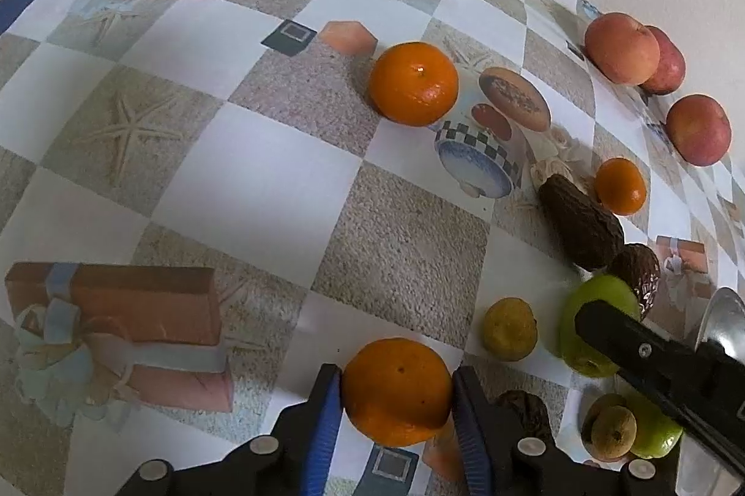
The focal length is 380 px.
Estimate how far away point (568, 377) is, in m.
0.17
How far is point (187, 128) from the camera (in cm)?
12.5
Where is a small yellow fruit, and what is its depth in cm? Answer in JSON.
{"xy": [509, 328], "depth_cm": 13.6}
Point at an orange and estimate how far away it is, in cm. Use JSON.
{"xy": [398, 390], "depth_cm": 10.5}
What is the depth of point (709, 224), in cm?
26.5
